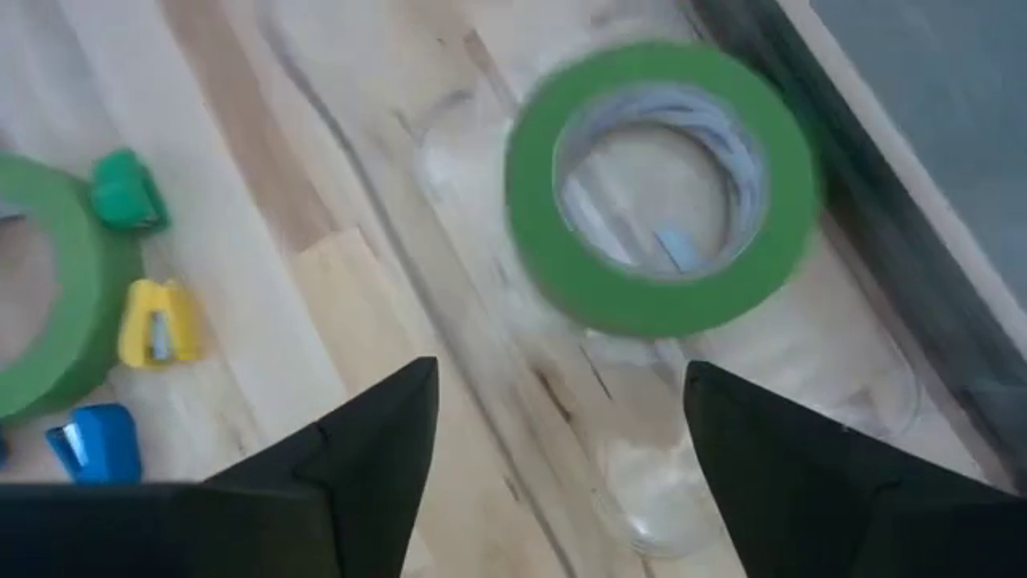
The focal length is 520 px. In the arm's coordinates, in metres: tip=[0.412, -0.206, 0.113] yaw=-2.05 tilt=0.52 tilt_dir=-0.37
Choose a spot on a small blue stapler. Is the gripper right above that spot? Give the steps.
Small blue stapler: pixel (93, 443)
Spot straight below the gripper: (557, 376)
Error right in the image ≈ -0.197 m
Error up in the image ≈ -0.030 m
Image right, in the arm's axes = (cos(yaw), sin(yaw)) = (cos(-2.05), sin(-2.05)) = (-0.461, -0.887)
Image up, in the arm's axes = (-sin(yaw), cos(yaw)) = (0.887, -0.461)
Move = error right × image right + error up × image up = -0.197 × (-0.461, -0.887) + (-0.030) × (0.887, -0.461) = (0.064, 0.189) m
New position = tip + move = (0.412, -0.206) + (0.064, 0.189) = (0.476, -0.017) m
Distance to move = √(0.064² + 0.189²) = 0.200 m
Lined up (within 0.02 m)? 0.200 ≥ 0.02, so no
